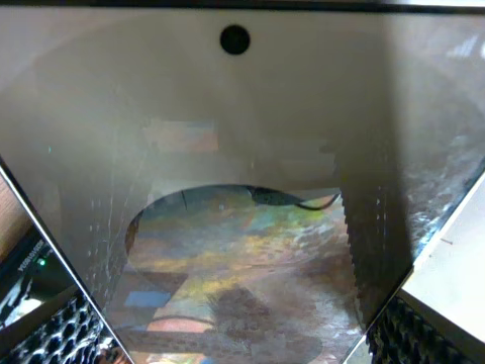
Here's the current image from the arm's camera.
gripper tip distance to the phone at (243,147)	5.6 centimetres.
